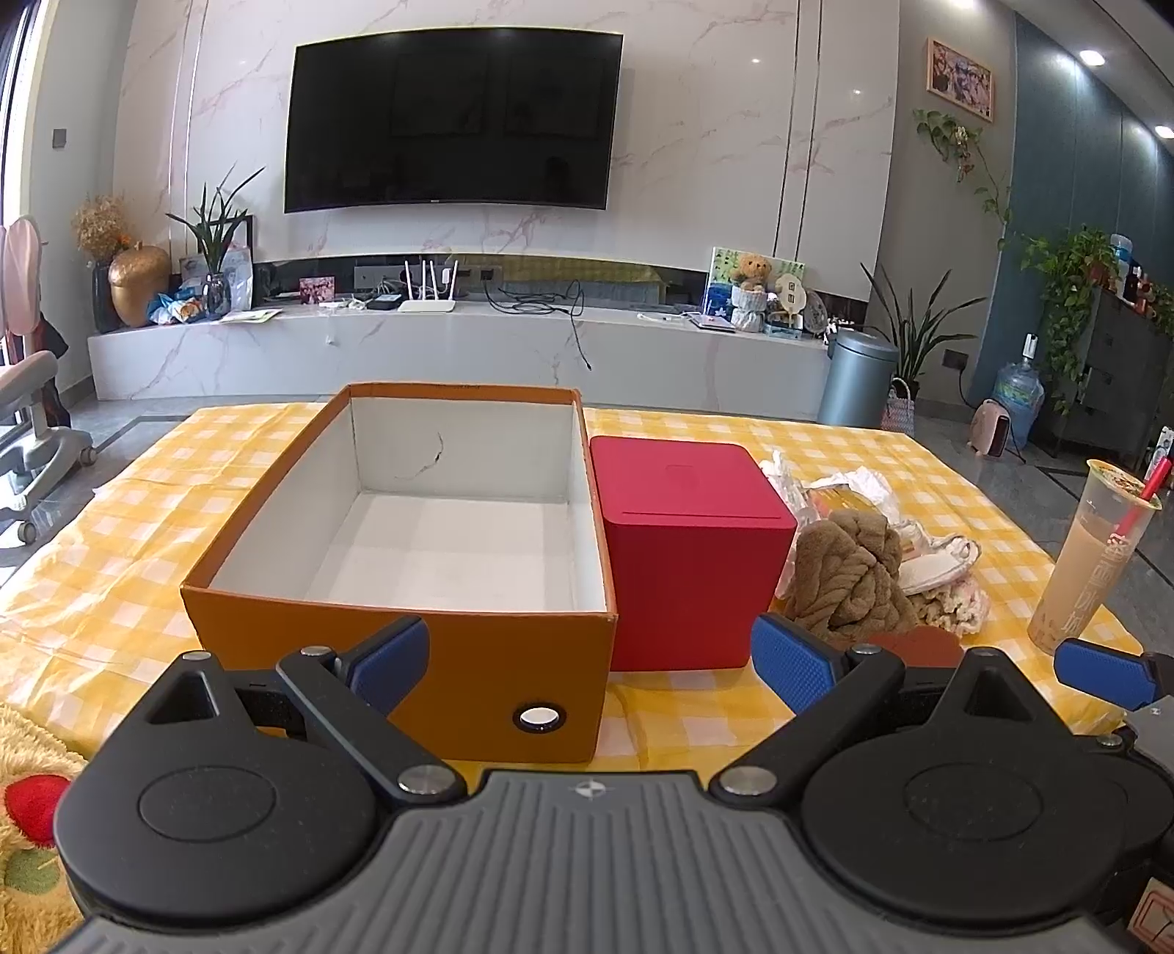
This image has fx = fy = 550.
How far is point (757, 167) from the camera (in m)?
1.649
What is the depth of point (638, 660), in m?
0.328
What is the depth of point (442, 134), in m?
1.450
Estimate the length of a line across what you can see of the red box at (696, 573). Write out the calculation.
Physical size ~ 14.9 cm
Edge pixels: (691, 442), (700, 668)
Apparent size = sqrt((700 - 691)**2 + (668 - 442)**2) = 226 px
